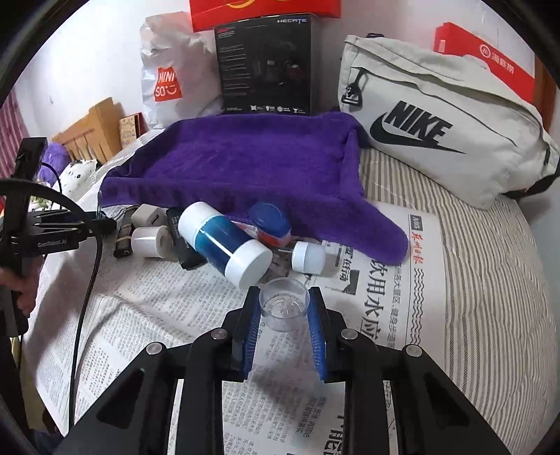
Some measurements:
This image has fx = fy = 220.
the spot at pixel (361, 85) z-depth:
9.8 inches
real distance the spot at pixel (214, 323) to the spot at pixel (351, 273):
4.3 inches
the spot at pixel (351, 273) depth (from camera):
6.4 inches
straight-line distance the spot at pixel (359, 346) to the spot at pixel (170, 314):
5.4 inches
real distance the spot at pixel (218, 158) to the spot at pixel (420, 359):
12.3 inches
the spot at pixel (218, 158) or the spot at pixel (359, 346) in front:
The spot at pixel (359, 346)
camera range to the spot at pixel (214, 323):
5.4 inches
